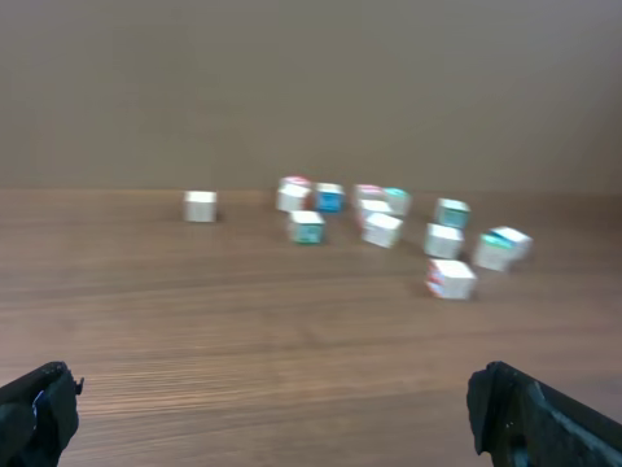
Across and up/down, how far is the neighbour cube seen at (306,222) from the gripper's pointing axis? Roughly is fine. 3 centimetres right, 14 centimetres down.
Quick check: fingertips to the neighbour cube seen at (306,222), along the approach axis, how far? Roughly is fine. 39 centimetres.
